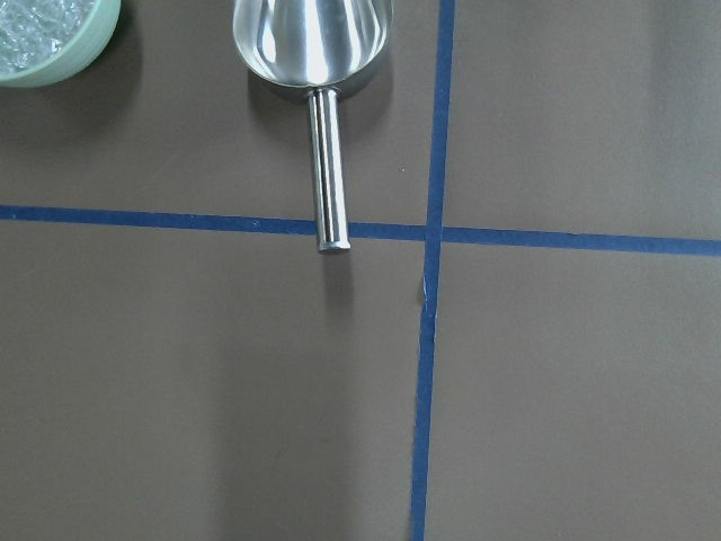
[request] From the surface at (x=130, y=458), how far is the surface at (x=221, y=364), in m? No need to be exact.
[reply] 0.09 meters
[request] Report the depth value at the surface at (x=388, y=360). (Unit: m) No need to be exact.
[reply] 0.34 meters
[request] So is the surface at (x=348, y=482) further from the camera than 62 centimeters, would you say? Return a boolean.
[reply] false
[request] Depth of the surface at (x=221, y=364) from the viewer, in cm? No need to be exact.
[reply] 35 centimeters
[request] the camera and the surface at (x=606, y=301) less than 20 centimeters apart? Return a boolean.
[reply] false
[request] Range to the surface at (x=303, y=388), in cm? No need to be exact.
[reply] 34 centimeters
